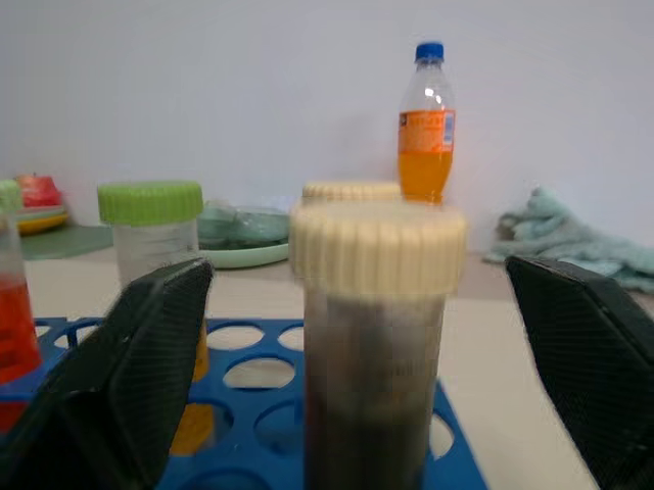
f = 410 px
### How long is the green cap near (155,203) at its longest point? A rough figure will do.
~3 centimeters

